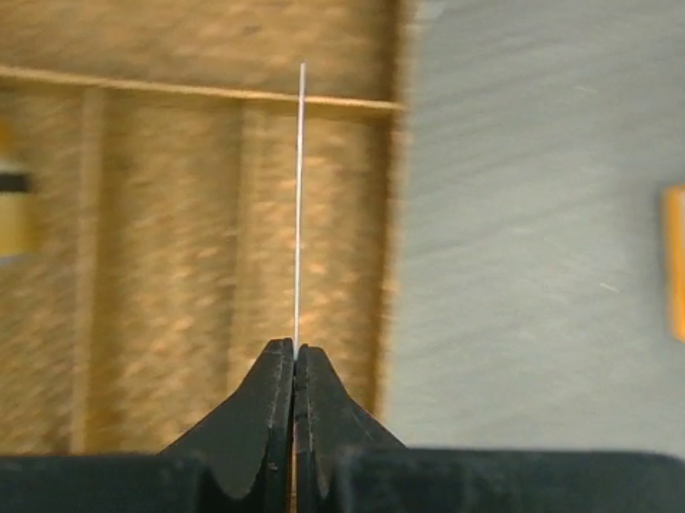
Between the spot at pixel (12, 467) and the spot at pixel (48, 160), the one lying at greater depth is the spot at pixel (48, 160).
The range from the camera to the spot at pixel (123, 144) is 38.3 cm.
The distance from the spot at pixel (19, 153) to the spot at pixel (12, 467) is 39.4 cm.
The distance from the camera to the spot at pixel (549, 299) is 42.7 cm.
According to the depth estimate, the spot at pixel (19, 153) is 37.3 cm from the camera.
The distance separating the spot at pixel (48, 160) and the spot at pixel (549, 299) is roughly 33.8 cm.
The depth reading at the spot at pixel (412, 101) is 40.6 cm.
